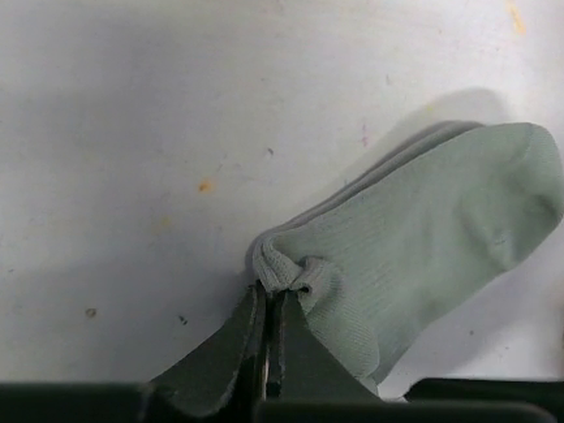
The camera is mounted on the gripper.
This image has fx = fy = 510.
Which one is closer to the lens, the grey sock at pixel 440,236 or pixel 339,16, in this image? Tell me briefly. Pixel 339,16 sits closer.
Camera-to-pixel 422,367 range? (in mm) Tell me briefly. I'd say 219 mm.
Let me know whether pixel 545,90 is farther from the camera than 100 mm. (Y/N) Y
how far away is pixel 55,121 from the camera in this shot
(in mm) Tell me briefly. Close to 115 mm.
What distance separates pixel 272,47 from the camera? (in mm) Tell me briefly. Maybe 141 mm.
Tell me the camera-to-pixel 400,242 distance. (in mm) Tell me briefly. 178 mm.
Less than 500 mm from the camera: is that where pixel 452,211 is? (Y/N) Y
